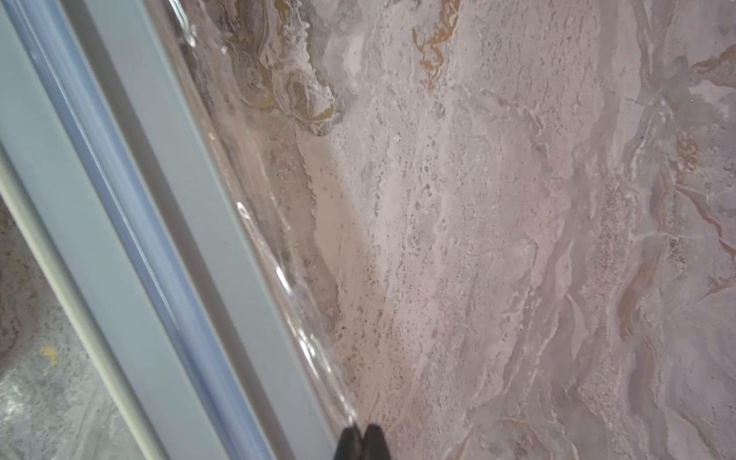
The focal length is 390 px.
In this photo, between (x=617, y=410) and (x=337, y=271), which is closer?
(x=337, y=271)

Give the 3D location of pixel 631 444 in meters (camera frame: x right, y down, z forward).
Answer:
(0.169, 0.129, 0.256)

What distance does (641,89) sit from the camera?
9.15 inches

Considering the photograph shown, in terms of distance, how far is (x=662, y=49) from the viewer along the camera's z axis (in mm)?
235

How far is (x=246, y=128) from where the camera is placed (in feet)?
0.54

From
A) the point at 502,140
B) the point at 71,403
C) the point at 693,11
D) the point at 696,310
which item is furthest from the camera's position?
the point at 696,310

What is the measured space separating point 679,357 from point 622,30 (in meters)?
0.20

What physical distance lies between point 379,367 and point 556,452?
0.424 ft

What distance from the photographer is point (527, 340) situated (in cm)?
22.3

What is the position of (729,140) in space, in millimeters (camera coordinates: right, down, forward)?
(234, -54, 259)

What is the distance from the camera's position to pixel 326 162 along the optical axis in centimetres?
17.8

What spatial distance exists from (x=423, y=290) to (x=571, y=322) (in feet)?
0.32

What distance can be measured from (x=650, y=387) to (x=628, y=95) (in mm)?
173

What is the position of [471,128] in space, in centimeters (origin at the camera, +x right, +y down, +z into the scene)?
(5.3, -4.9, 20.0)

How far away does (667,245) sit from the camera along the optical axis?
25.0cm

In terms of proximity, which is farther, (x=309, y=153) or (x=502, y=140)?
(x=502, y=140)

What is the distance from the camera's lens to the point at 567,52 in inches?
8.42

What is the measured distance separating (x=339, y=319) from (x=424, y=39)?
0.433ft

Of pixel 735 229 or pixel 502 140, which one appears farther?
pixel 735 229

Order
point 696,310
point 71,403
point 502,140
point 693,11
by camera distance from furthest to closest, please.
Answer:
1. point 696,310
2. point 693,11
3. point 502,140
4. point 71,403

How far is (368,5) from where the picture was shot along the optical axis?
17.8 centimetres

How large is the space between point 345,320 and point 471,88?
0.12 meters

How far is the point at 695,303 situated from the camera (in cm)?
26.3
